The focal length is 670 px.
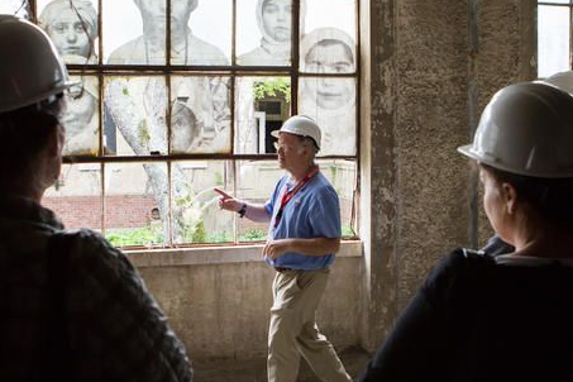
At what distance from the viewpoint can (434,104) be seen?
4.68 metres

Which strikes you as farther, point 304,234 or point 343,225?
point 343,225

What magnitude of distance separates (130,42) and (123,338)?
3605 mm

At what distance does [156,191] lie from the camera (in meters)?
4.50

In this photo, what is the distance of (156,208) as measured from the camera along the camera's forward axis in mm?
4507

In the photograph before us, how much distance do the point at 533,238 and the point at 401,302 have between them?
3.45 m

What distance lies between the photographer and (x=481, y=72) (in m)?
4.74

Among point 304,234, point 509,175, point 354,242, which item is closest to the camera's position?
point 509,175

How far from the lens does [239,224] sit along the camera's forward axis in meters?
4.66

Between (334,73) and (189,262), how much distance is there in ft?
5.41

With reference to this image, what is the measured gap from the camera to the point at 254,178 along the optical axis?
183 inches

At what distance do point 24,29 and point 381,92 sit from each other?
3.56 meters

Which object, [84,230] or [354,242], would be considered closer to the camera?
[84,230]

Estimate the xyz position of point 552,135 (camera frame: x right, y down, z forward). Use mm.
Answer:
(534, -111, 1372)

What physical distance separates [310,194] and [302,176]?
6.2 inches

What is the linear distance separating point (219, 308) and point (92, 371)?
3513 mm

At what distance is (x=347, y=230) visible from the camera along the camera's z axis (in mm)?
4846

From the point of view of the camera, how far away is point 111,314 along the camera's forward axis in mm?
1062

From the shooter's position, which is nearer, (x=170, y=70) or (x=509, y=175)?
(x=509, y=175)

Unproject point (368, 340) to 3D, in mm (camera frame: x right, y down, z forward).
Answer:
(565, 1033, 4683)

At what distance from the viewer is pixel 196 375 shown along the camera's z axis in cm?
449

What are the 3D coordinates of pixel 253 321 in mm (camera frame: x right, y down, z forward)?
(-226, 890, 4588)

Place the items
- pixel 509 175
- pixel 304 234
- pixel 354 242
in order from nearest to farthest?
pixel 509 175
pixel 304 234
pixel 354 242
